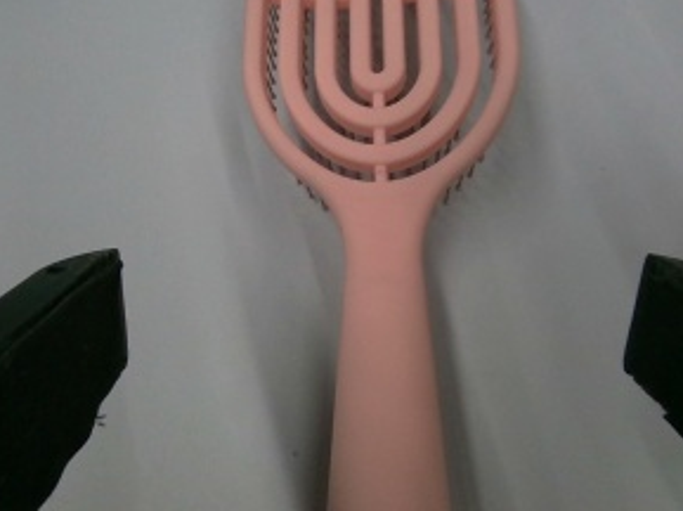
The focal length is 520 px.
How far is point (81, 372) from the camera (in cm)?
7.4
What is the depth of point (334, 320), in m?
0.151
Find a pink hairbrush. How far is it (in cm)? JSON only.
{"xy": [376, 128], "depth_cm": 13.5}
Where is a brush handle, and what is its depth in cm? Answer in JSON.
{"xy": [388, 450], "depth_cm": 11.1}
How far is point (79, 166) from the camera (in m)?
0.168
